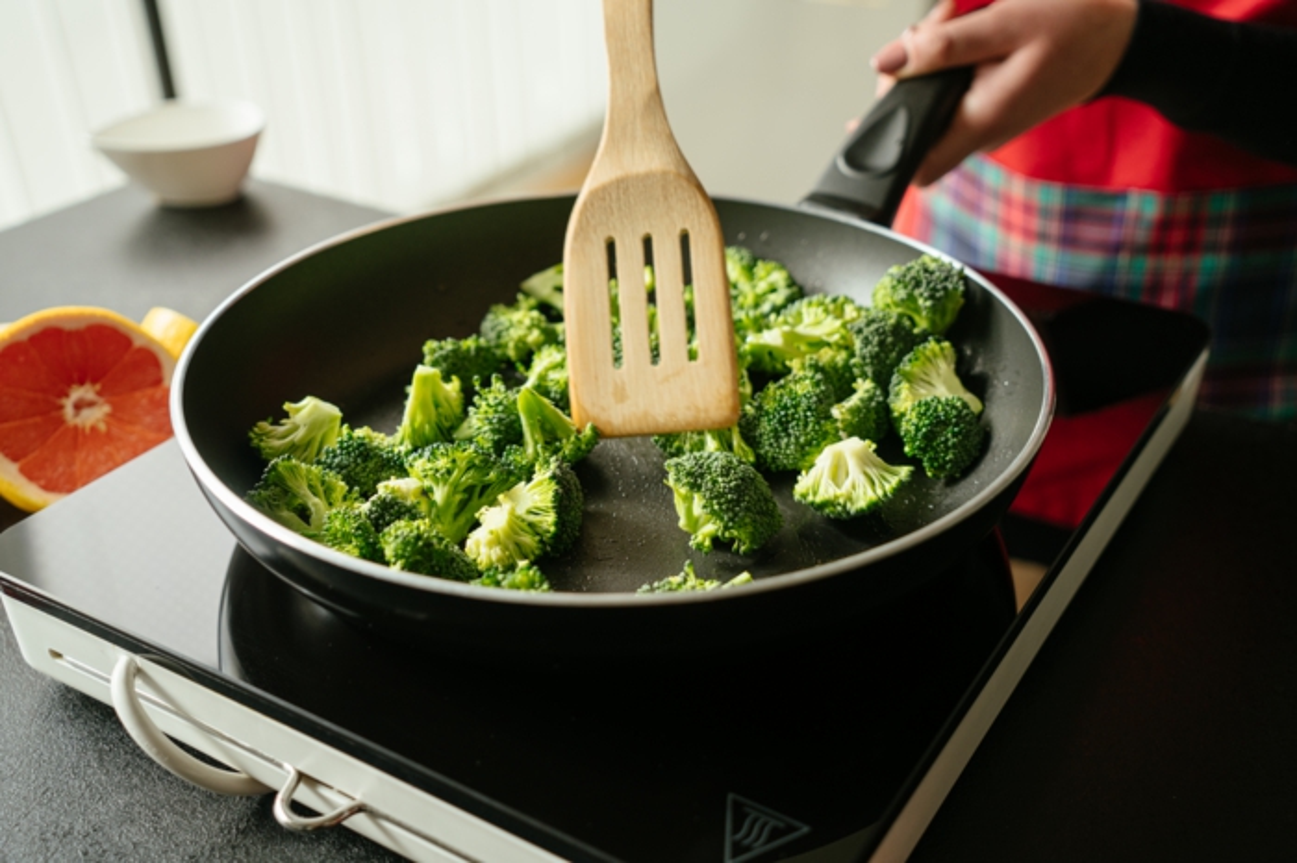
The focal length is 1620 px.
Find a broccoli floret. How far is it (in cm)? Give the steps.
Pixel: (723, 500)
Opposite edges: (667, 460), (771, 536)
Span in the image = √((771 − 667)² + (536 − 460)²) = 129 px
Real span ≈ 4.2 cm
Distance = focal length × real span / span in the image = 1620 × 4.2 / 129 = 52.7 cm
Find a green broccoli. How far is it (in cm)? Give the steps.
Pixel: (849, 480)
Opposite edges: (793, 491), (912, 467)
Span in the image = √((912 − 793)² + (491 − 467)²) = 121 px
Real span ≈ 4.2 cm
Distance = focal length × real span / span in the image = 1620 × 4.2 / 121 = 56.2 cm
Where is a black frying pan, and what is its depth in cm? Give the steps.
Pixel: (632, 512)
Opposite edges: (180, 423), (1047, 408)
Span in the image = √((1047 − 180)² + (423 − 408)²) = 867 px
Real span ≈ 31.5 cm
Distance = focal length × real span / span in the image = 1620 × 31.5 / 867 = 58.9 cm
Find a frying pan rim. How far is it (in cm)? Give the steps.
Pixel: (571, 595)
Opposite edges: (178, 439), (1038, 447)
Span in the image = √((1038 − 178)² + (447 − 439)²) = 860 px
Real span ≈ 24.5 cm
Distance = focal length × real span / span in the image = 1620 × 24.5 / 860 = 46.2 cm
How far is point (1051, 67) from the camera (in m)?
0.663
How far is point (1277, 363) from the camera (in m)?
0.796
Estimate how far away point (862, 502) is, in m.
0.544
